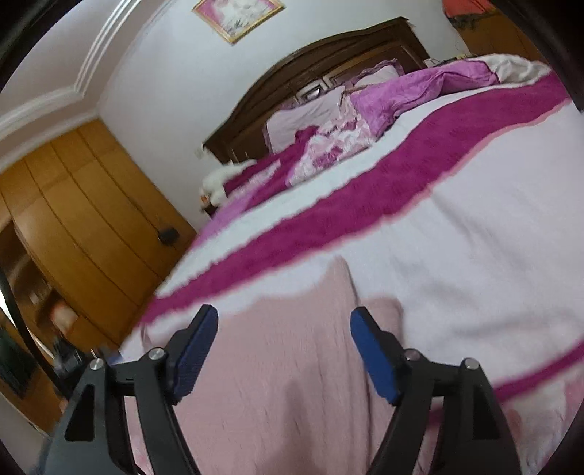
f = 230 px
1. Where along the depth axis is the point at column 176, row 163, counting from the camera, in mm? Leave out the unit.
2080
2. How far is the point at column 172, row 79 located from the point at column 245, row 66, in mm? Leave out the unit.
760
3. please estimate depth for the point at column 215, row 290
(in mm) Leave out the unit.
441
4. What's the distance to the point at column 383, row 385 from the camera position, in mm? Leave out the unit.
66
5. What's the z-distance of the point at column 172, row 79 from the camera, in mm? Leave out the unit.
1471
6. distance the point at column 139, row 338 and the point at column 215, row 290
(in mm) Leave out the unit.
417
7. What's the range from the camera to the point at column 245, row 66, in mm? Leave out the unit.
1363
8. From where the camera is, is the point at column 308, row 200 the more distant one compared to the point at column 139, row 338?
no
